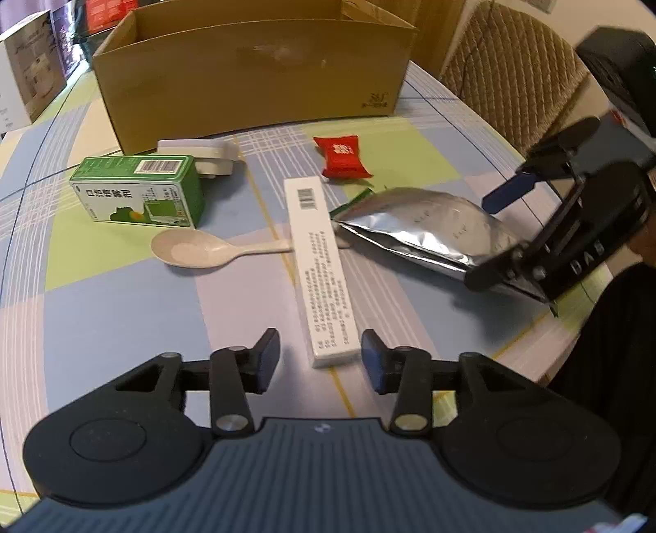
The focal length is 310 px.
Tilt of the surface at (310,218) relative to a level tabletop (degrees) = 8
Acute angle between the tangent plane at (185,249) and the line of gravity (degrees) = 71
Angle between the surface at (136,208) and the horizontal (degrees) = 90
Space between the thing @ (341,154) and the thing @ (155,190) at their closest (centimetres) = 10.9
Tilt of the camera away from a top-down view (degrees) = 32
